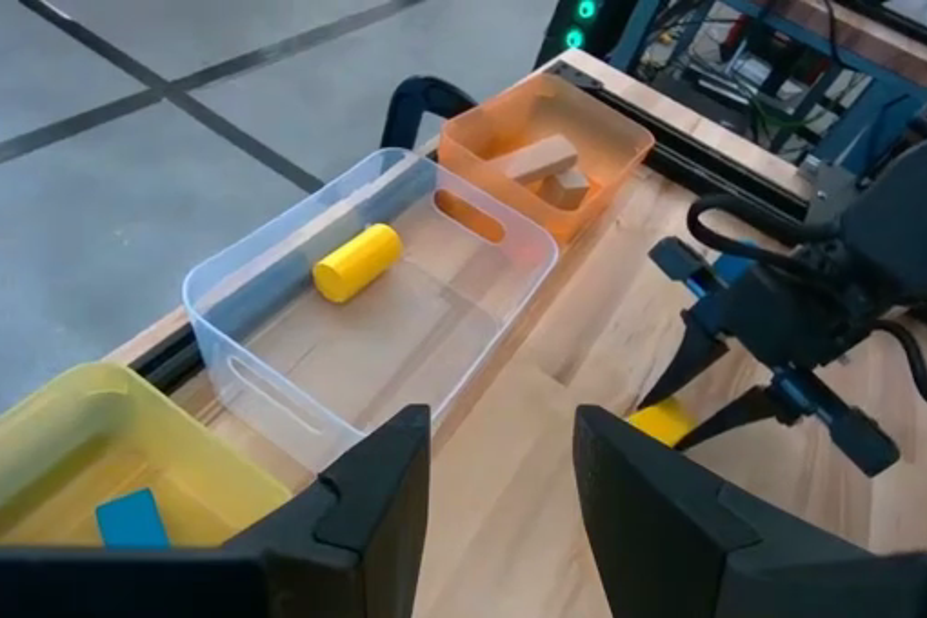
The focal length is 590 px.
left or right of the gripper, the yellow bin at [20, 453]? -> left
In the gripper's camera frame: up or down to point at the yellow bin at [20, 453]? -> down
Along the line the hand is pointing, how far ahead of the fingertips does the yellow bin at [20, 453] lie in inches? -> 5.0 in
